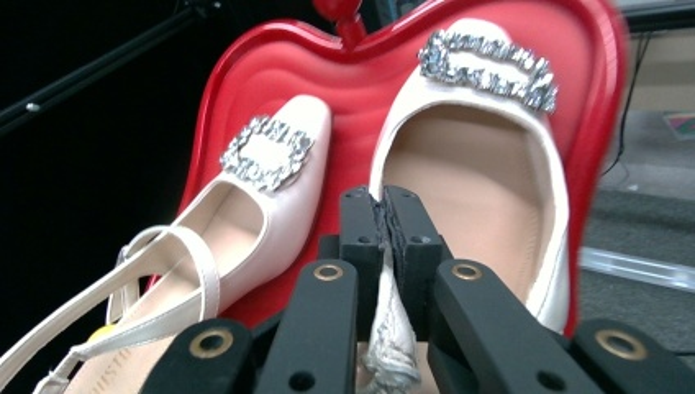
Q1. How far away from the viewer does the spot at pixel [71, 33] sit? [millimetres] Leave out the unit.
A1. 868

Q2. please estimate depth for the spot at pixel [46, 242]
[millimetres] Leave out the unit.
A2. 896

Q3. depth from camera for the spot at pixel [194, 206]
[millimetres] Leave out the unit.
A3. 224

